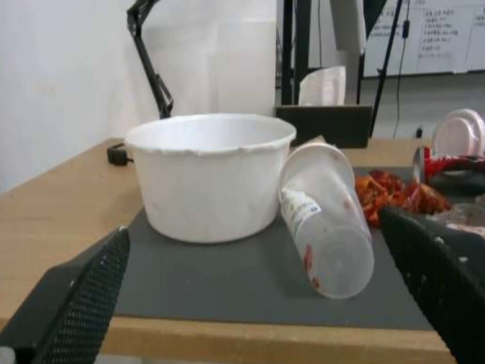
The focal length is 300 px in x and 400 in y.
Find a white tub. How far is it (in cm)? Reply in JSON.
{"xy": [209, 167], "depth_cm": 31.3}
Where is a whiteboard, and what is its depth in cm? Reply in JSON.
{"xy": [467, 15], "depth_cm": 226.0}
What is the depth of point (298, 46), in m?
0.900
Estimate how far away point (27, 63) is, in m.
0.852
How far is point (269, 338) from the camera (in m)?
0.233
